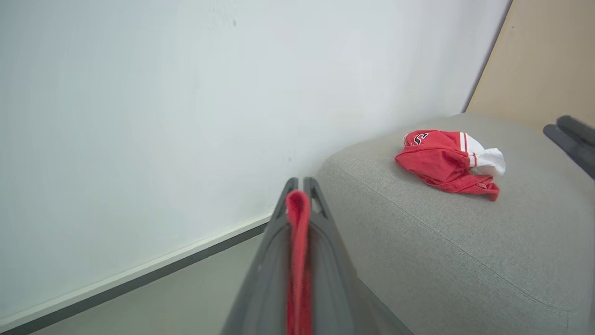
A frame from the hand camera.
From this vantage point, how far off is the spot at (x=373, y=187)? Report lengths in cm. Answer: 47.9
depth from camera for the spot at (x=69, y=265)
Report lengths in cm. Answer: 43.0
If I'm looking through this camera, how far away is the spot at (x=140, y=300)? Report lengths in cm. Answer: 53.1
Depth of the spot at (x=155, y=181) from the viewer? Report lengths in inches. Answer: 18.1
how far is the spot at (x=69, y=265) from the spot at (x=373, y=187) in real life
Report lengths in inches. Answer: 25.7
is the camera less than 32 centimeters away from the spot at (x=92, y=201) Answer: no
